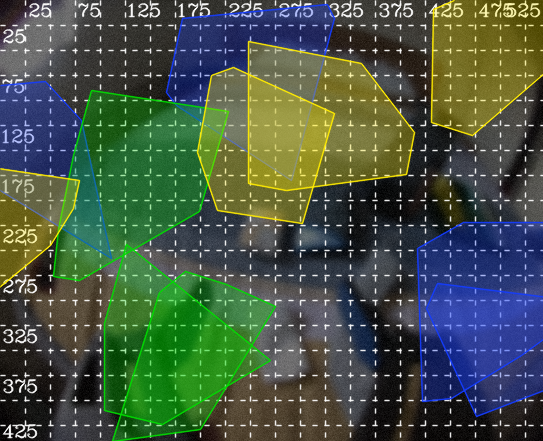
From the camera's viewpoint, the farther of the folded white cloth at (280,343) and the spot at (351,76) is the spot at (351,76).
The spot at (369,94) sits 38.0 inches from the camera.
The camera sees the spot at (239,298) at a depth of 10.1 inches.
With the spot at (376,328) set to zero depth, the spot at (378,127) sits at 22.3 inches.
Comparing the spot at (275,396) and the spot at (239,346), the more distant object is the spot at (239,346).
